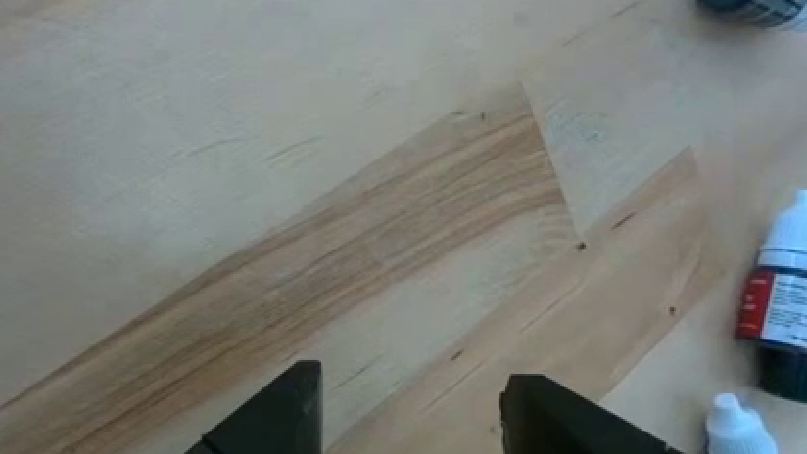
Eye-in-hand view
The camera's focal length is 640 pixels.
Query: With a tolerance of 4.5 centimeters, is the gripper pointed at the red-labelled bottle at (784, 284)?
A. Yes
B. No
Result: B.
Query: left or right to line up w/ the white cap at (741, 443)?
A. right
B. left
Result: A.
Query: How far forward is the white cap at (741, 443), measured from the fingertips along where the gripper points?
A. 4 centimeters
B. 9 centimeters
C. 6 centimeters
Result: C.
